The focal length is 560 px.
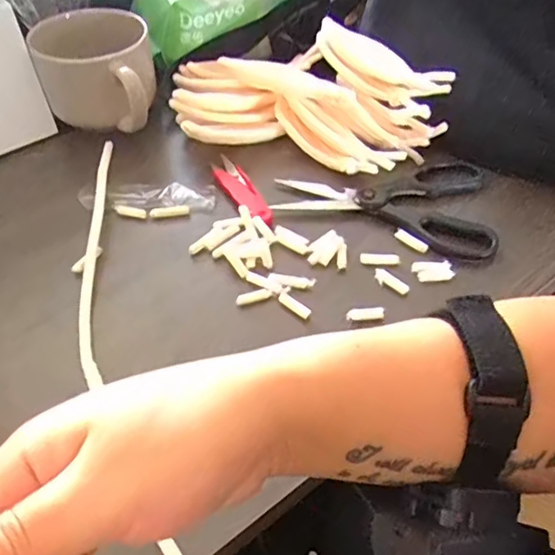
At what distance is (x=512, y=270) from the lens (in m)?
0.454

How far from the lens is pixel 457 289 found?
1.414ft

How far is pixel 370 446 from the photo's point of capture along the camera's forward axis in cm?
22.0

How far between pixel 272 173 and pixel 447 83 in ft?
0.571

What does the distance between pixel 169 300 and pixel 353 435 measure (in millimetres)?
237

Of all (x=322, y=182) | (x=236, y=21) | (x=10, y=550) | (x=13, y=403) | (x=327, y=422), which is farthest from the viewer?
(x=236, y=21)

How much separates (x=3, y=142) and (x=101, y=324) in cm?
25.2

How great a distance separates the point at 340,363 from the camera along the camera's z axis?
208 mm

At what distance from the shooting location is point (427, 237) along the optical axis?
45.2 centimetres

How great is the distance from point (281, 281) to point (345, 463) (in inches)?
8.23

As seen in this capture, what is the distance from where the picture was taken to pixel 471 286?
0.436 m

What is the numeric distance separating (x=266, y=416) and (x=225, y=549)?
15.3 cm

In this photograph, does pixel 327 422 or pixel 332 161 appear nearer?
pixel 327 422

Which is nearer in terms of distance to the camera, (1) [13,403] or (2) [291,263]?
(1) [13,403]

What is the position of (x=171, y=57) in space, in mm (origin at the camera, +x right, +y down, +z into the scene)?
(-114, -237, 609)

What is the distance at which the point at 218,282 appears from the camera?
1.410ft

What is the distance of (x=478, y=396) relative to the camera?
22.8 cm

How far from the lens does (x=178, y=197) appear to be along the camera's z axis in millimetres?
490

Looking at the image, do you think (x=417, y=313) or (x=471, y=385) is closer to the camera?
(x=471, y=385)

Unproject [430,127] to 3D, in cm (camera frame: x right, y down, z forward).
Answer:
(13.8, -13.6, 51.0)

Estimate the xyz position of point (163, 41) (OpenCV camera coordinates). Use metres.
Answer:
(-0.121, -0.251, 0.599)

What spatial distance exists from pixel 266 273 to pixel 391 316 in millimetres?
98

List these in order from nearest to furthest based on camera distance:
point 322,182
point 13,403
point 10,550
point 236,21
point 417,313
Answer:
point 10,550
point 13,403
point 417,313
point 322,182
point 236,21
